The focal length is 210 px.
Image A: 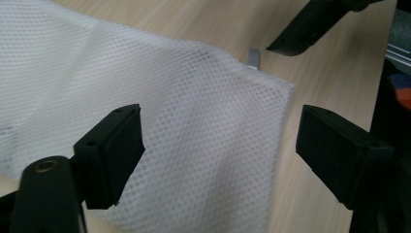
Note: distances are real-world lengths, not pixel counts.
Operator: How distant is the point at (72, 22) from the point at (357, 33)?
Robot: ~29.2 centimeters
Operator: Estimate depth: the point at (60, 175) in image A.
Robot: ~6.1 centimeters
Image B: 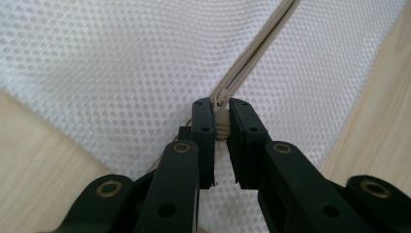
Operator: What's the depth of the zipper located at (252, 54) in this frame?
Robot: ~14.1 centimeters
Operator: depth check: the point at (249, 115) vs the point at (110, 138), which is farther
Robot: the point at (110, 138)
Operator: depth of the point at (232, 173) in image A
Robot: ~16.1 centimeters
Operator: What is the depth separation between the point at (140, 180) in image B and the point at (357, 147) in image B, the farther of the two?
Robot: ~8.1 centimeters
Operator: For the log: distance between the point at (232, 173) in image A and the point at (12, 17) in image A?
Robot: ~25.5 centimeters
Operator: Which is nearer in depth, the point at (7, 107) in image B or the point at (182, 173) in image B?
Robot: the point at (182, 173) in image B
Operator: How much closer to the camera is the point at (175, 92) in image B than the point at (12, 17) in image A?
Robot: 7.9 centimeters
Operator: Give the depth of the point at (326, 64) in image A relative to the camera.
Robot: ~20.5 centimeters
